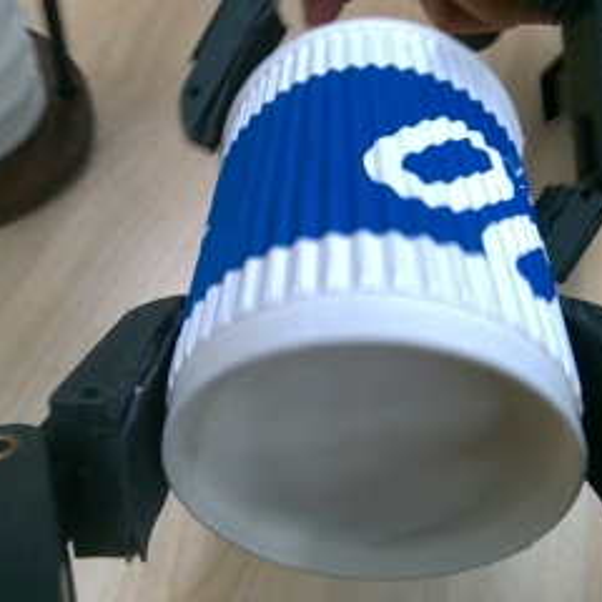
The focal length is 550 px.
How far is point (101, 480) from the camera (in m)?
0.067
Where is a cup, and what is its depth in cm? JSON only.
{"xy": [367, 252], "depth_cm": 6.3}
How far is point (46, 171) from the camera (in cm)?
19.7
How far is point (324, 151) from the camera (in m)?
0.075
